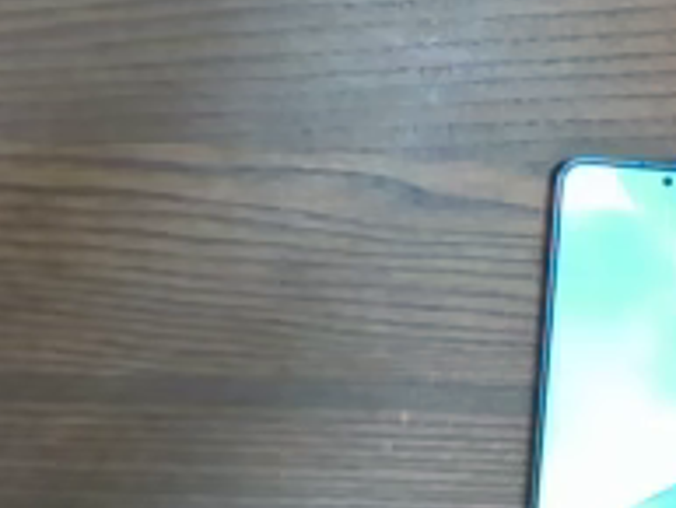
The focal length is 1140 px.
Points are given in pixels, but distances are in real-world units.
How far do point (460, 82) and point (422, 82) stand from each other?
13 millimetres

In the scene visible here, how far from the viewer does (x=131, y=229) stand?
0.37 meters

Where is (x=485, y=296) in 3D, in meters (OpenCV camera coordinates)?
(0.049, 0.013, 0.378)

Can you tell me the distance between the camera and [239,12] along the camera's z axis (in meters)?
0.36

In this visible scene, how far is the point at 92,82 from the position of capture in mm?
361

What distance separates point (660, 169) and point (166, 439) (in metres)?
0.18

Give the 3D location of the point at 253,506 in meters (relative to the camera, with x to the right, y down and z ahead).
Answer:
(-0.026, 0.081, 0.377)

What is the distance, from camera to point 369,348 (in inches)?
14.80

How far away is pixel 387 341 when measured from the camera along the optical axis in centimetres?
37.6

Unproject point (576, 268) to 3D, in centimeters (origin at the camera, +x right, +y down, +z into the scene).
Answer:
(7.9, 0.4, 37.2)

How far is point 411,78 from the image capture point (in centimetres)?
37.0

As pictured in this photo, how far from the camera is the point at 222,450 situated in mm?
374

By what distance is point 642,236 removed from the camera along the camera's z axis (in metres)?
0.37

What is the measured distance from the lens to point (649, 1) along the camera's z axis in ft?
1.23

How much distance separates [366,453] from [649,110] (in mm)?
149
